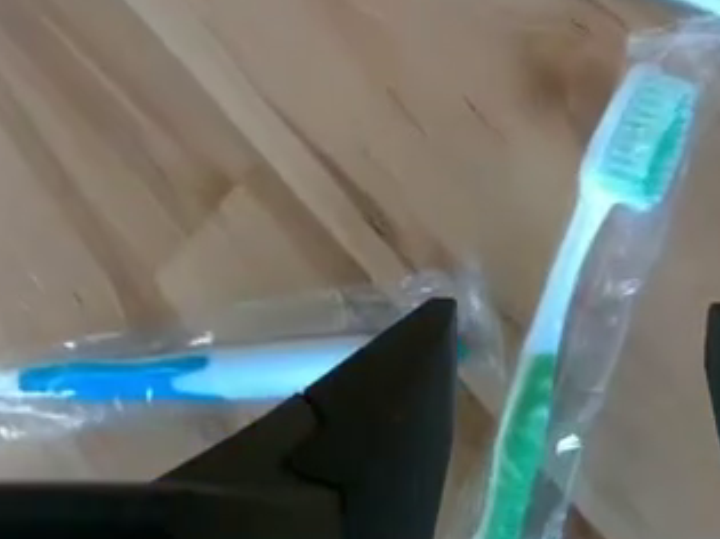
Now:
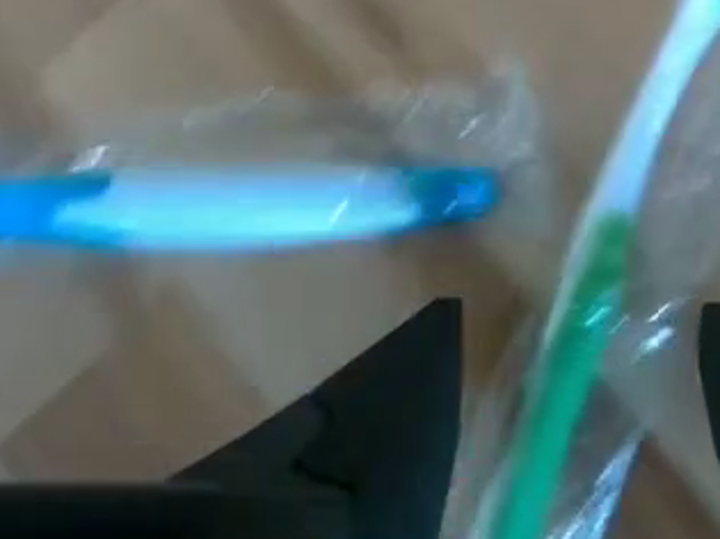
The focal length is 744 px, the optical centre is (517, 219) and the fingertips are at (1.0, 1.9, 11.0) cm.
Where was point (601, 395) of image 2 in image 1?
[542, 479]
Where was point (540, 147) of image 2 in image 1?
[489, 308]
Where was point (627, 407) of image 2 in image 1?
[558, 487]
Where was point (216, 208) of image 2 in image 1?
[281, 374]
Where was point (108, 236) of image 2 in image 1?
[213, 393]
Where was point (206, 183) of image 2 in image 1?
[273, 357]
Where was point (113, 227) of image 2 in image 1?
[214, 390]
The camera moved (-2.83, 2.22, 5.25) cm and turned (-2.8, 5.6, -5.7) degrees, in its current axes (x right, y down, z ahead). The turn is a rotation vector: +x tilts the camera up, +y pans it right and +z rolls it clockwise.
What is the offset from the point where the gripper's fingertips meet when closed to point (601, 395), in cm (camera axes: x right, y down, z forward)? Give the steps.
In image 1: (542, 479)
Lens distortion: small
Corrected for the turn = (542, 479) rotated by (2.8, -5.6, 5.7) degrees = (446, 437)
Disparity in x = 446 - 601 = -155 px
Pixels from centre = 446 - 517 = -71 px
Depth = (focal length · move right - pixels from centre · move ahead) / disparity = (744 · (-2.83) - (-71) · 5.25) / (-155) = (-2105.52 - (-372.75)) / (-155) = -1732.77 / (-155) = 11.2 cm
Right of the camera = (x - centre x) · depth / focal length = (601 - 517) · 11.2 / 744 = 1.3 cm
Down from the camera = (y - centre y) · depth / focal length = (395 - 219) · 11.2 / 744 = 2.6 cm
Offset = (right, down, depth) - fingertips = (1.3, 2.6, 11.2) - (1.0, 1.9, 11.0) = (0.3, 0.7, 0.2) cm
If I closed now, would that point be between the fingertips? yes
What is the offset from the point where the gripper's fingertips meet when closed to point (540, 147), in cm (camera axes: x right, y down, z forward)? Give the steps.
In image 1: (489, 308)
Lens distortion: small
Corrected for the turn = (489, 308) rotated by (2.8, -5.6, 5.7) degrees = (409, 265)
Disparity in x = 409 - 540 = -131 px
Pixels from centre = 409 - 517 = -108 px
Depth = (focal length · move right - pixels from centre · move ahead) / disparity = (744 · (-2.83) - (-108) · 5.25) / (-131) = (-2105.52 - (-567)) / (-131) = -1538.52 / (-131) = 11.7 cm
Right of the camera = (x - centre x) · depth / focal length = (540 - 517) · 11.7 / 744 = 0.4 cm
Down from the camera = (y - centre y) · depth / focal length = (147 - 219) · 11.7 / 744 = -1.1 cm
Offset = (right, down, depth) - fingertips = (0.4, -1.1, 11.7) - (1.0, 1.9, 11.0) = (-0.6, -3.0, 0.7) cm
If I closed now, would that point be between the fingertips? no
